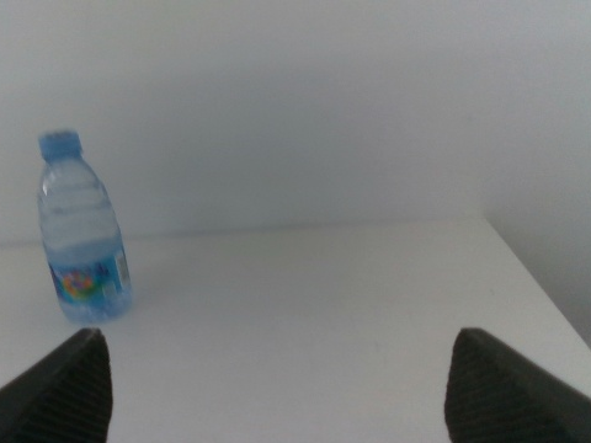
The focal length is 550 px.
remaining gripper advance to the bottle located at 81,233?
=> about 34.5 centimeters
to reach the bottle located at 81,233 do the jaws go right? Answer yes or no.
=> no
